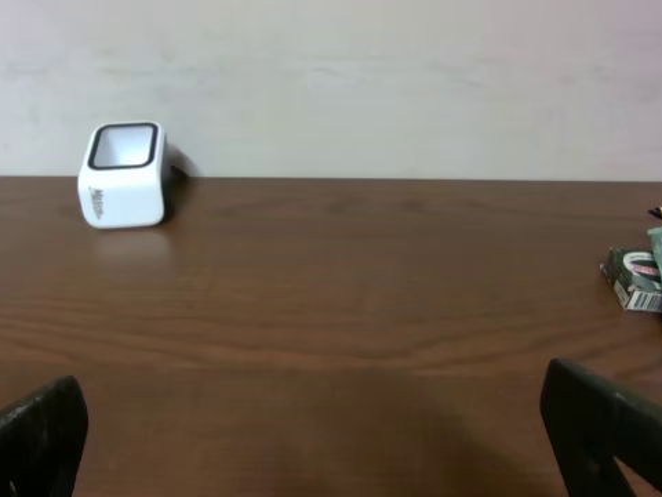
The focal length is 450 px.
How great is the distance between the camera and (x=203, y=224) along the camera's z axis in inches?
19.79

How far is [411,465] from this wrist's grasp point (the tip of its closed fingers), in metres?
0.199

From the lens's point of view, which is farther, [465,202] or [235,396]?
[465,202]

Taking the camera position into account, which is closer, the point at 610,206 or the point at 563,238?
the point at 563,238

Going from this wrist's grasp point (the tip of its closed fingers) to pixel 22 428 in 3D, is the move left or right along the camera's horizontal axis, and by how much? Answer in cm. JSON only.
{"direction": "left", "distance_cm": 4.4}

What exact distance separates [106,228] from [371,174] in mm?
340

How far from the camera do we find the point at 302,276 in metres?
0.421

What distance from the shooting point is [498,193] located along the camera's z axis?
58.3 centimetres

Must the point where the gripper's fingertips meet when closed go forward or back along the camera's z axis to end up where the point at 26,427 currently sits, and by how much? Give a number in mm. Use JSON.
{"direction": "back", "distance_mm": 24}

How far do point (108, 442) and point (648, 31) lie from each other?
659 millimetres

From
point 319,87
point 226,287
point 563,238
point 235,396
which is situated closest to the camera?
point 235,396

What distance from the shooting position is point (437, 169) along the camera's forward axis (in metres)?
0.606

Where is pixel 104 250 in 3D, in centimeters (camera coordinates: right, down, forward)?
(-23.8, 0.2, 45.4)

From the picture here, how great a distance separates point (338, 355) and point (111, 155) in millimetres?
343

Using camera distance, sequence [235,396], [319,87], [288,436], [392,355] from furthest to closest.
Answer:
[319,87] > [392,355] > [235,396] > [288,436]

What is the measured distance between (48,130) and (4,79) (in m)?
0.076

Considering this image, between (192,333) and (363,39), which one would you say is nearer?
(192,333)

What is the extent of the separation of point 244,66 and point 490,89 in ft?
0.972

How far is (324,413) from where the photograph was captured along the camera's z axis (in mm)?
292

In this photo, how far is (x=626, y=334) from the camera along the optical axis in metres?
0.363

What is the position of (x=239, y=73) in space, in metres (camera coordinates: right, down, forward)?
(-0.112, -0.211, 0.534)

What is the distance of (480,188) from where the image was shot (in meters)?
0.595

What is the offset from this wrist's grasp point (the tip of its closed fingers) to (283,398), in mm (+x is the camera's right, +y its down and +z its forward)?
(-26, 67, 207)

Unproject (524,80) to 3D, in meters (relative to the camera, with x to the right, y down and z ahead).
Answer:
(0.229, -0.199, 0.542)

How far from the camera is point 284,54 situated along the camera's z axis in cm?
52.2

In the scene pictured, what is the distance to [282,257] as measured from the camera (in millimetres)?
449

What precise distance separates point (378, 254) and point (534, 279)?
14.5cm
